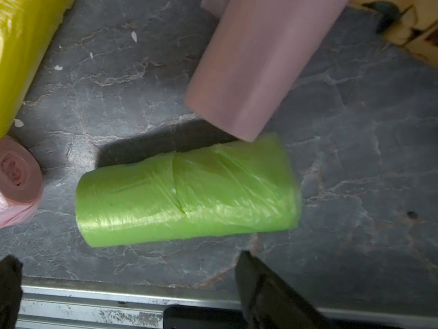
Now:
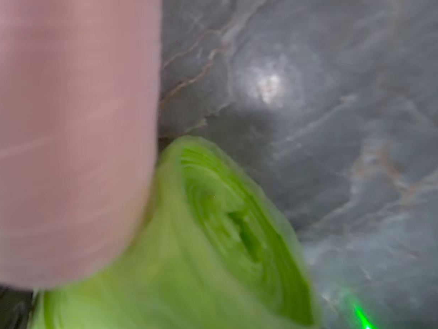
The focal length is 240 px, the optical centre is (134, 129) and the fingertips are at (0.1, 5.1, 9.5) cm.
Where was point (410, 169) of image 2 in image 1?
[326, 181]
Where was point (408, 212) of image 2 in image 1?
[318, 204]
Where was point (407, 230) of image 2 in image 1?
[315, 213]
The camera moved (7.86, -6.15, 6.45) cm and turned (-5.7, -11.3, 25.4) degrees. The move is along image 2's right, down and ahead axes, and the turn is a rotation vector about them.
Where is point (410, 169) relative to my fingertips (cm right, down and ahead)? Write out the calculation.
In image 1: (326, 181)
Lens distortion: small
Corrected for the turn = (326, 181) rotated by (5.7, 11.3, -25.4) degrees = (418, 48)
Parallax in y = 48 - 169 = -121 px
Pixels from centre = 48 - 129 = -81 px
Depth = (focal length * move down - pixels from centre * move ahead) / parallax = (240 * (-6.15) - (-81) * 6.45) / (-121) = (-1476 - (-522.45)) / (-121) = -953.55 / (-121) = 7.9 cm
Right of the camera = (x - centre x) * depth / focal length = (410 - 134) * 7.9 / 240 = 9.1 cm
Down from the camera = (y - centre y) * depth / focal length = (169 - 129) * 7.9 / 240 = 1.3 cm
From the fingertips = (right, down, depth) - fingertips = (9.1, 1.3, 7.9) - (0.1, 5.1, 9.5) = (9.0, -3.8, -1.6) cm
Is that point where the fingertips would close? no
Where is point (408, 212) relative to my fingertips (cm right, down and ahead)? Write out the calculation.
In image 1: (318, 204)
Lens distortion: small
Corrected for the turn = (318, 204) rotated by (5.7, 11.3, -25.4) degrees = (418, 78)
Parallax in y = 78 - 212 = -134 px
Pixels from centre = 78 - 129 = -51 px
Depth = (focal length * move down - pixels from centre * move ahead) / parallax = (240 * (-6.15) - (-51) * 6.45) / (-134) = (-1476 - (-328.95)) / (-134) = -1147.05 / (-134) = 8.6 cm
Right of the camera ≈ 9.8 cm
Down from the camera ≈ 2.8 cm
From the fingertips = (right, down, depth) - fingertips = (9.8, 2.8, 8.6) - (0.1, 5.1, 9.5) = (9.7, -2.3, -0.9) cm
Is that point where the fingertips would close? no
